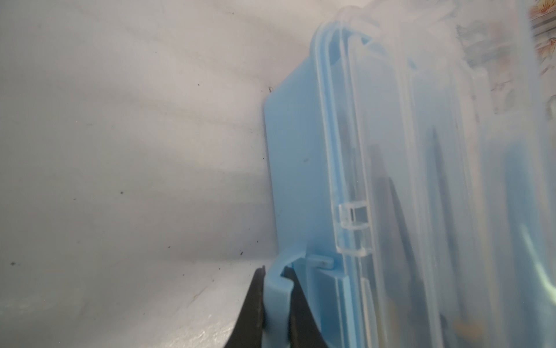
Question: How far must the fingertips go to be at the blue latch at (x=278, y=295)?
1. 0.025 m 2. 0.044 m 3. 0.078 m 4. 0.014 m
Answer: 1.

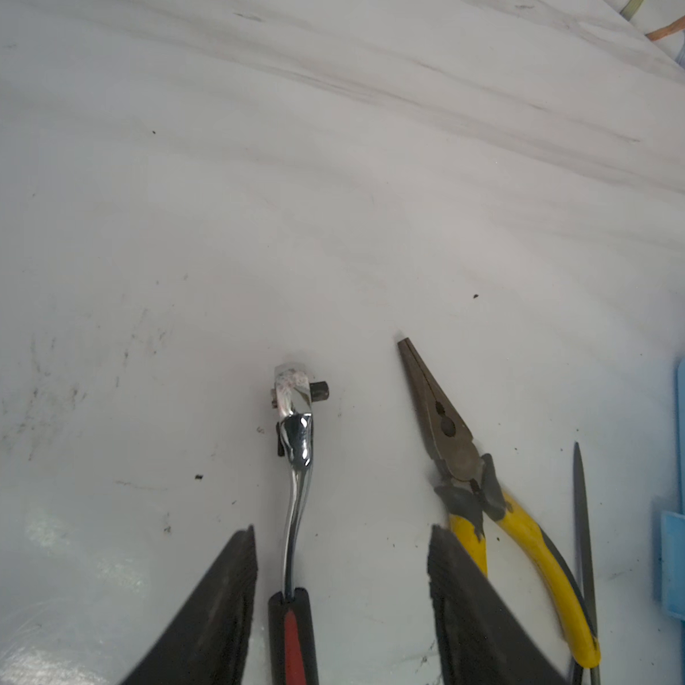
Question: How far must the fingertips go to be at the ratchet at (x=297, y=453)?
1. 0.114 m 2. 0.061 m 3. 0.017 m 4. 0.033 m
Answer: 2.

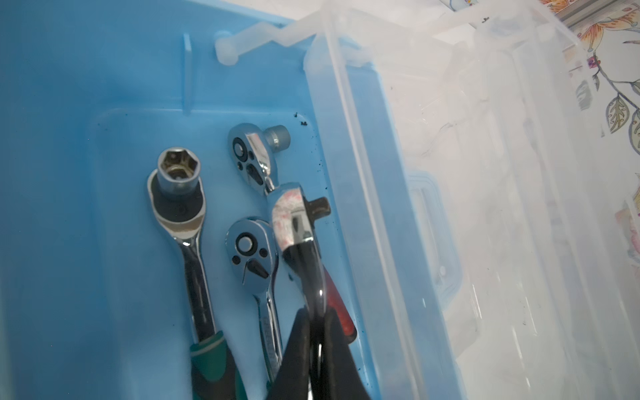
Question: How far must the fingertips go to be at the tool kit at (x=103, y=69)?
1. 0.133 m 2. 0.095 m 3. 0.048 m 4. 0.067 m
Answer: 1.

